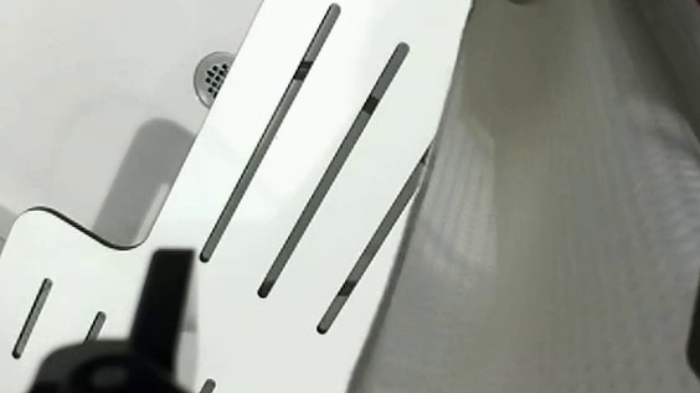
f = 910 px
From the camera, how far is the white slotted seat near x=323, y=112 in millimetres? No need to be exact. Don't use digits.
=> one thousand ninety-four millimetres
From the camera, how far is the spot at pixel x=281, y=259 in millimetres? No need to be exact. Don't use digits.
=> one thousand one hundred sixty-eight millimetres
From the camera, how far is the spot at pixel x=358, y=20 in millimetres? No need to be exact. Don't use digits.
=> one thousand forty-five millimetres
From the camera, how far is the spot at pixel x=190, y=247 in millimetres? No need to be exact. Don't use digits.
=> one thousand one hundred eighty-seven millimetres
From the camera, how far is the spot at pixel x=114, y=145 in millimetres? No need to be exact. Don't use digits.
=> one thousand seven hundred five millimetres
